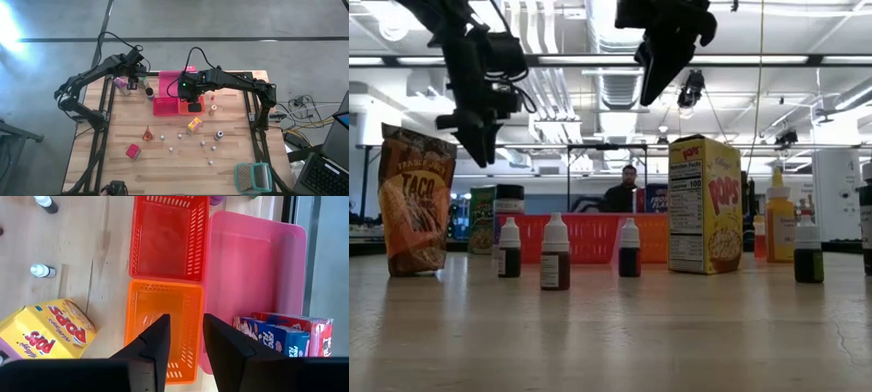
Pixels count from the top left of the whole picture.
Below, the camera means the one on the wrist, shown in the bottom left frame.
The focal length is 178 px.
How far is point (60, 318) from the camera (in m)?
0.208
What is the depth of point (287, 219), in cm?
36.7
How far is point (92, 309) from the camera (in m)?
0.290
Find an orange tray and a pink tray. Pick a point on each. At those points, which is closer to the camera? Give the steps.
Orange tray: at (180, 321), depth: about 32.5 cm
Pink tray: at (256, 277), depth: about 36.3 cm
Depths: 32.5 < 36.3
Closer: orange tray
